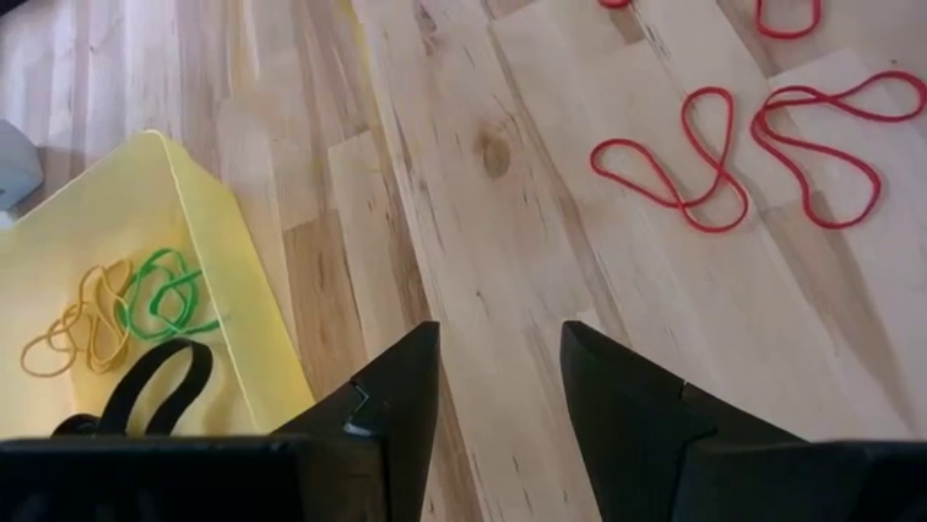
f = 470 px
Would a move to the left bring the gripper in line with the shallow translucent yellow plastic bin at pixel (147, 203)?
yes
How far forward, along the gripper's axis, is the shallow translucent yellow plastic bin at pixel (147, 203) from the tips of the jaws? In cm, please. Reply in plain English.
Around 22.5 cm forward.
